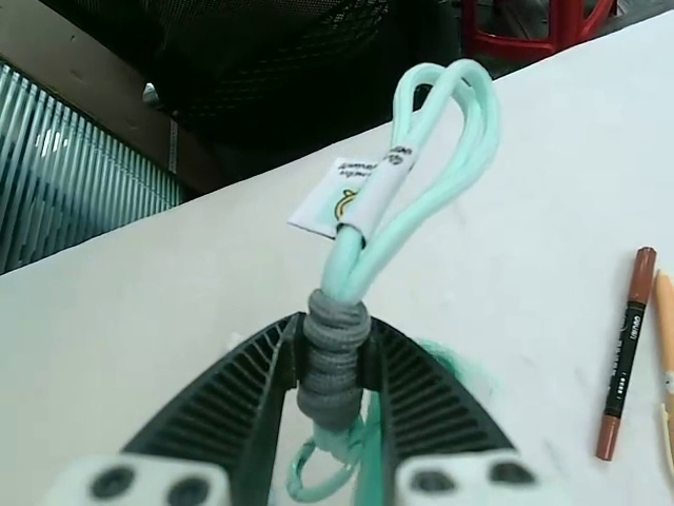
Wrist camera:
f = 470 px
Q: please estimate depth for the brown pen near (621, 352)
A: 31.9cm
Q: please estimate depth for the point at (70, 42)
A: 127.3cm
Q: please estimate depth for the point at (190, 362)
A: 45.0cm
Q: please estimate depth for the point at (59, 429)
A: 47.9cm
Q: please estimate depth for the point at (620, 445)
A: 30.1cm
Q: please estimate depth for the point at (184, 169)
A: 159.9cm
